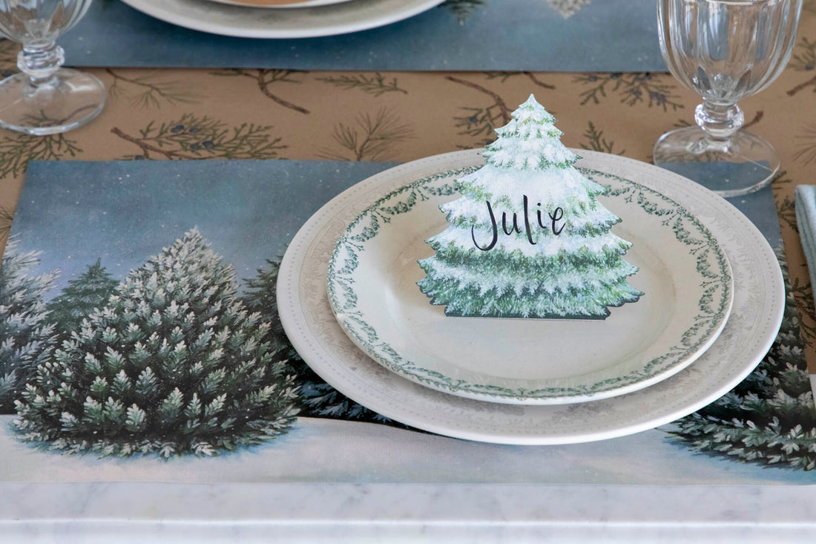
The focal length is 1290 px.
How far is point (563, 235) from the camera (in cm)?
61.5
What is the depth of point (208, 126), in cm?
81.0
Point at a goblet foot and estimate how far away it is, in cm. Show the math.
Pixel: (718, 160)
Endpoints: (654, 148), (778, 170)
Span in pixels = sqrt((778 - 654)^2 + (170 - 148)^2) = 126 px
Actual span ≈ 7.5 cm
Distance from the camera = focal length * actual span / span in pixels = 1290 * 7.5 / 126 = 76.8 cm
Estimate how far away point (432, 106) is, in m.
0.831
